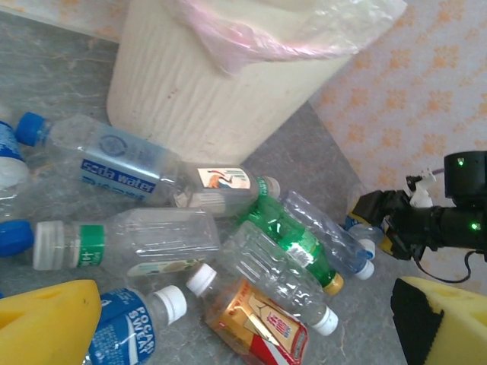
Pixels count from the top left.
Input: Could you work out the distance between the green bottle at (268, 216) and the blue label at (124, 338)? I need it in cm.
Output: 22.2 centimetres
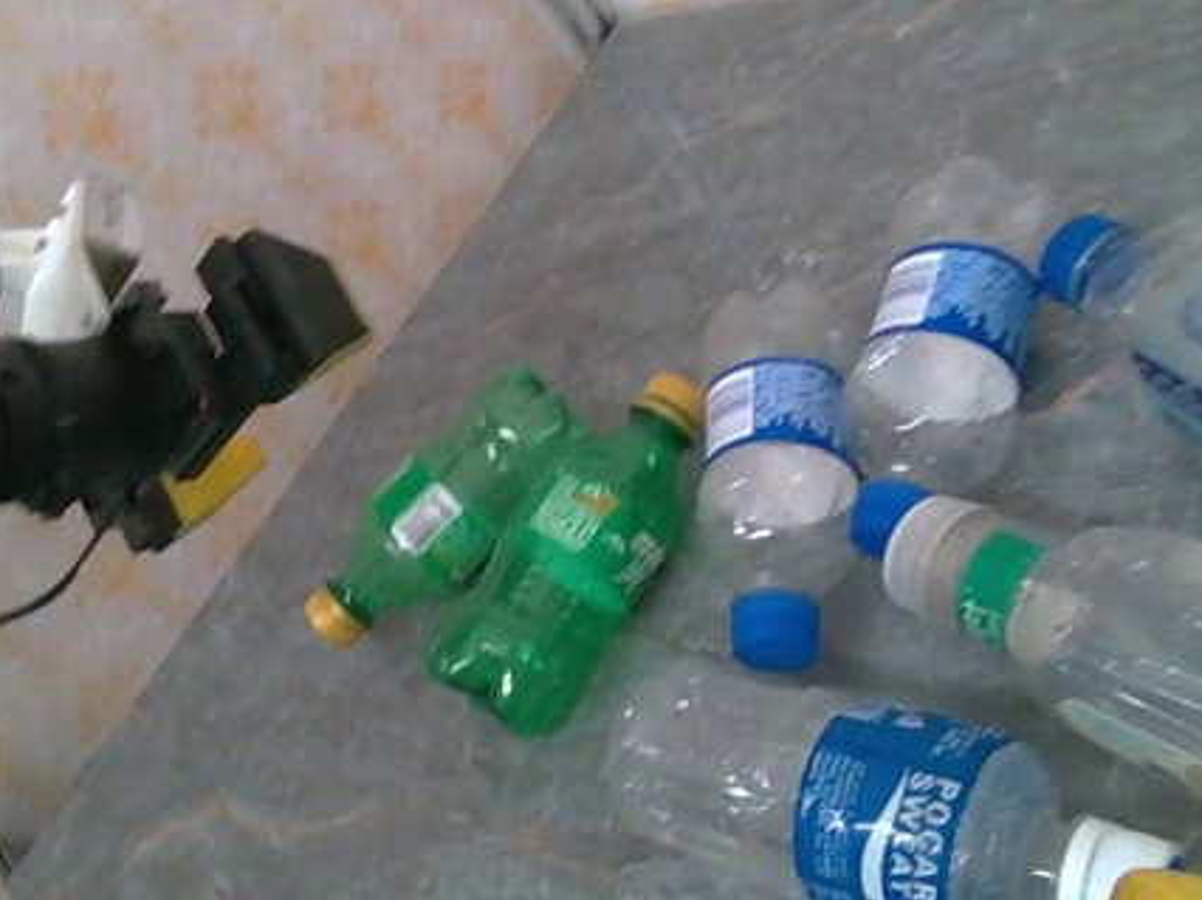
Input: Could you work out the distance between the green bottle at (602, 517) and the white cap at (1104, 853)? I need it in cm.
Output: 21.7 centimetres
